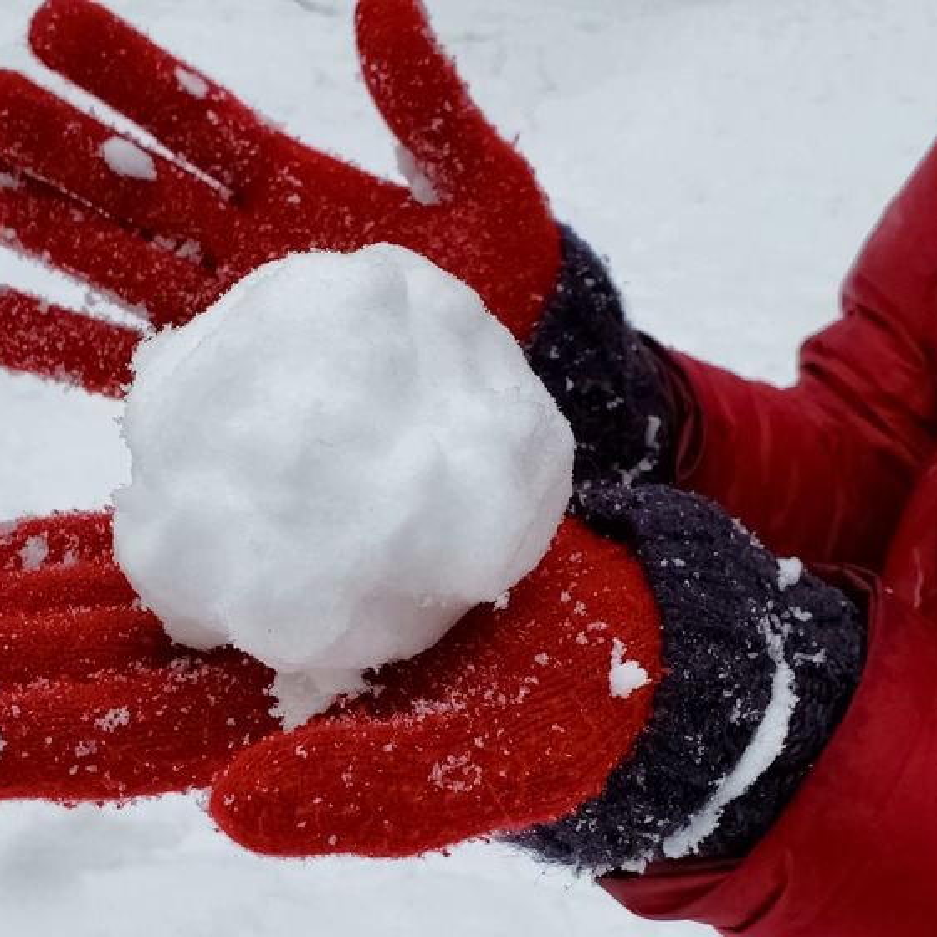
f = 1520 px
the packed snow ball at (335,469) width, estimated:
3.8 inches
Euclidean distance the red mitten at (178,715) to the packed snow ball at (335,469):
2.4 inches
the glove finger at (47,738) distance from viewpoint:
12.0 inches
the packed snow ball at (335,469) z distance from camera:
12.6 inches
